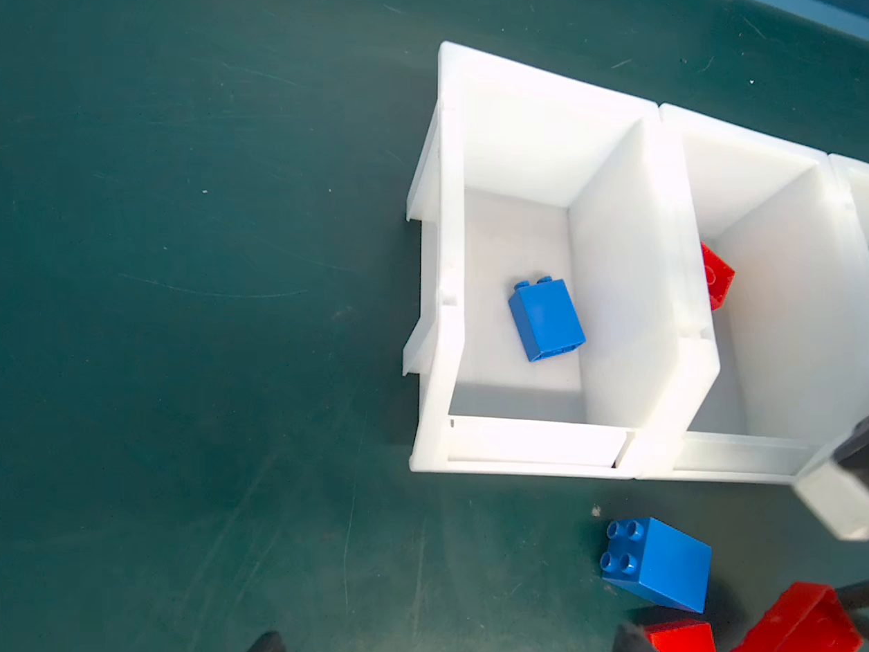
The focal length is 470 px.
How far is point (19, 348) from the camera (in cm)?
20.4
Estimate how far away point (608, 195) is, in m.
0.265
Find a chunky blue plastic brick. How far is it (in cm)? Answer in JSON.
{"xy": [656, 561], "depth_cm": 22.9}
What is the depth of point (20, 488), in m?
0.191
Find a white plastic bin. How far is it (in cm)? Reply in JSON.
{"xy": [550, 184], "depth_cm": 29.0}
